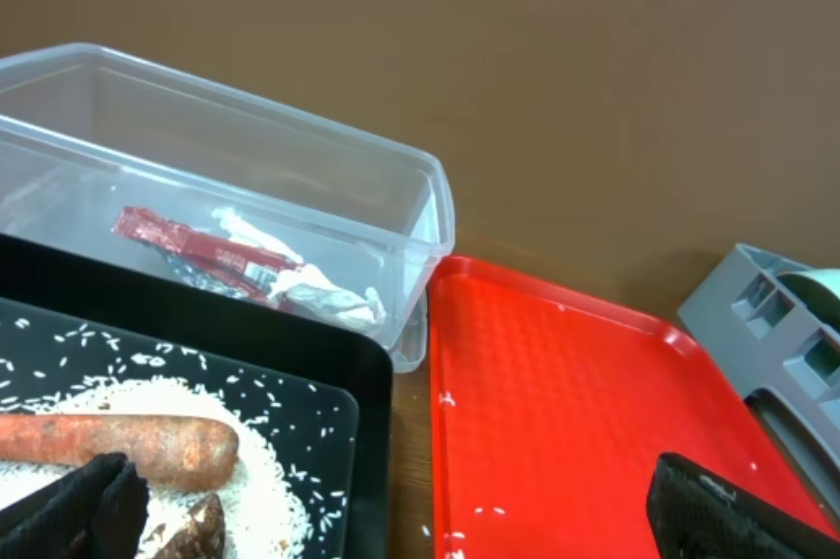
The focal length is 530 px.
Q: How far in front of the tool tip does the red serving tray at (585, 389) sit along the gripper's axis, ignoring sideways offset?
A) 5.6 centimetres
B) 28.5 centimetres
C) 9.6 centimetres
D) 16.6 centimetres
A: B
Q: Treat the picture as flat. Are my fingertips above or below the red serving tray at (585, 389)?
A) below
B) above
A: A
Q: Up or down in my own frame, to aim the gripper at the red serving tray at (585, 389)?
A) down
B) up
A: A
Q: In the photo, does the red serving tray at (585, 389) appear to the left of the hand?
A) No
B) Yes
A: A
